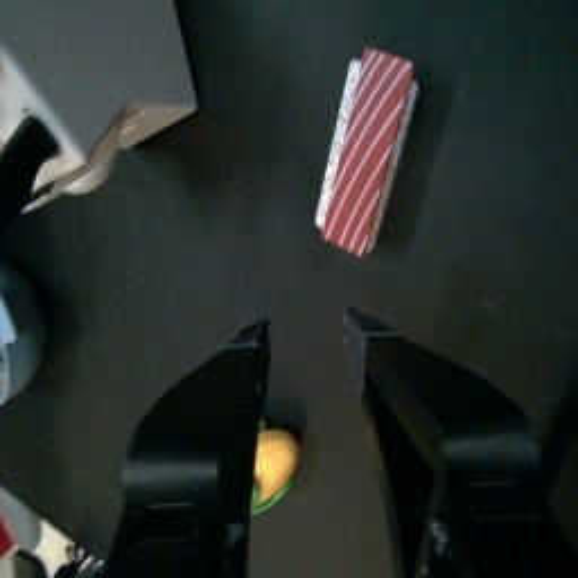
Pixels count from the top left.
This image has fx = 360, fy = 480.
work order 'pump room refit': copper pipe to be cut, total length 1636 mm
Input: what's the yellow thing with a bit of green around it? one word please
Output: corn
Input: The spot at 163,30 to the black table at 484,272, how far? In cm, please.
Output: ~21.9cm
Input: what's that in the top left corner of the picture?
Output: a grey box-like object
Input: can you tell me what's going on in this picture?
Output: a black gripper is held over a dark surface with a red and white striped block, a toy corn and a few other items around it.
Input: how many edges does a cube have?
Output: twelve edges
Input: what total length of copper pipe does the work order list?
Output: 1636 mm
